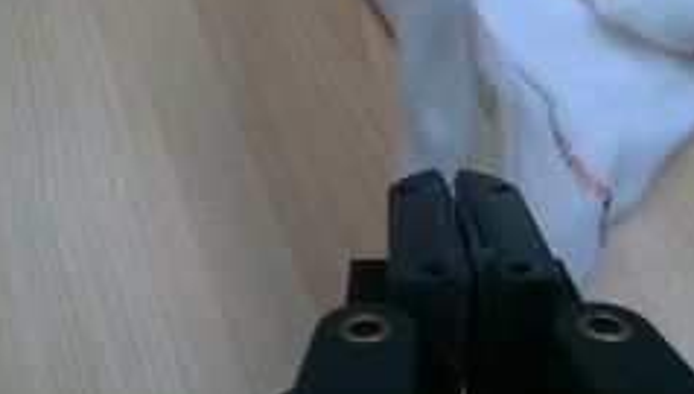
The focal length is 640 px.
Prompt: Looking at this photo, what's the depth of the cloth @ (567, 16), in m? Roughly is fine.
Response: Its depth is about 0.18 m.

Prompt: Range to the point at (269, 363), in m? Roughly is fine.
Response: About 0.14 m.

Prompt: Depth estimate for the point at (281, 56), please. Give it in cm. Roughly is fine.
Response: The camera is 18 cm from the point at (281, 56).

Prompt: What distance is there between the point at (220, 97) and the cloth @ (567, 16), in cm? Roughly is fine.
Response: Straight line: 10 cm.

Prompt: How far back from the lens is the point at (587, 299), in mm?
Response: Estimated at 145 mm.

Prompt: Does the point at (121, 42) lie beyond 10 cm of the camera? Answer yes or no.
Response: Yes

